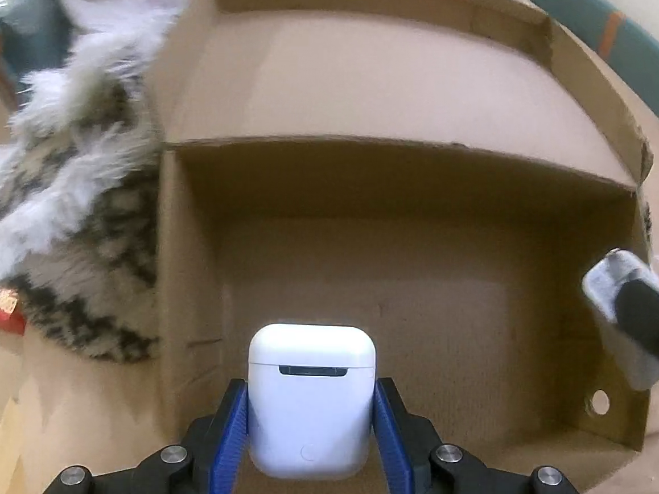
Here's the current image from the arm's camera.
<question>Would the white charger at (309, 374) go between two walls 0.7 in apart?
(A) Yes
(B) No</question>
<answer>B</answer>
<question>Find which of the cardboard box at (350, 168) and the white charger at (309, 374) lies farther from the camera.
(A) the cardboard box
(B) the white charger</question>
<answer>A</answer>
